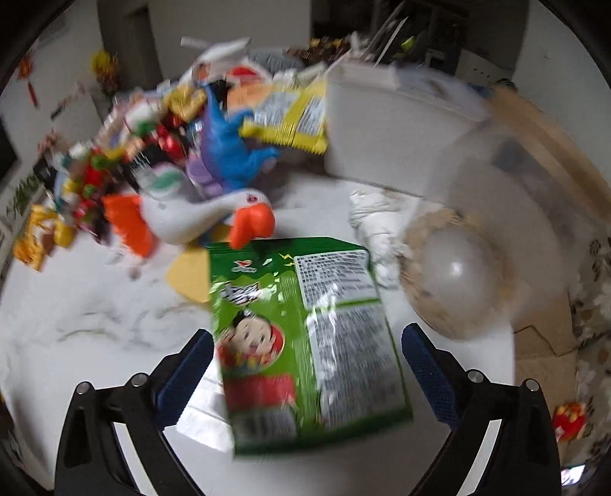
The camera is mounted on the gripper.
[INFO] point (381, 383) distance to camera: 125 mm
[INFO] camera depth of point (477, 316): 136 mm
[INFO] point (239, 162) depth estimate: 155 mm
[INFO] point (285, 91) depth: 198 mm
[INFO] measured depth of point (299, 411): 113 mm
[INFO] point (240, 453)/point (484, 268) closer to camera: Point (240, 453)
